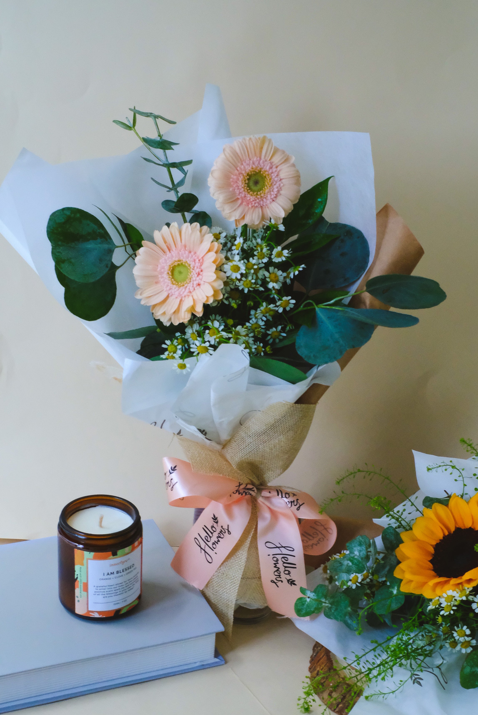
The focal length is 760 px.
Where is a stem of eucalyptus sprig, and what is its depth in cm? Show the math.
Position in the image: (161, 160)
Edges: (128, 120), (187, 221)
Size in pixels = √((187 - 128)² + (221 - 120)²) = 117 px
True size ≈ 10.2 cm
Depth = focal length · true size / size in pixels = 760 · 10.2 / 117 = 66.3 cm
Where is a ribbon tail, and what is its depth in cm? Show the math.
Position in the image: (280, 558)
Edges: (273, 509), (288, 615)
Size in pixels = √((288 - 273)² + (615 - 509)²) = 107 px
True size ≈ 9.6 cm
Depth = focal length · true size / size in pixels = 760 · 9.6 / 107 = 68.2 cm
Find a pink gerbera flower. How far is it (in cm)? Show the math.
Position in the image: (179, 272)
Edges: (162, 320), (197, 223)
Size in pixels = √((197 - 162)² + (320 - 223)²) = 103 px
True size ≈ 8.4 cm
Depth = focal length · true size / size in pixels = 760 · 8.4 / 103 = 62.0 cm
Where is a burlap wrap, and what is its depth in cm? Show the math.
Position in the image: (254, 468)
Edges: (226, 633), (269, 406)
Size in pixels = √((269 - 226)² + (633 - 406)²) = 231 px
True size ≈ 20.5 cm
Depth = focal length · true size / size in pixels = 760 · 20.5 / 231 = 67.4 cm
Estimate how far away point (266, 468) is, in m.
0.681
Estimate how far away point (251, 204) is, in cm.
60.9
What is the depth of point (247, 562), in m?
0.686
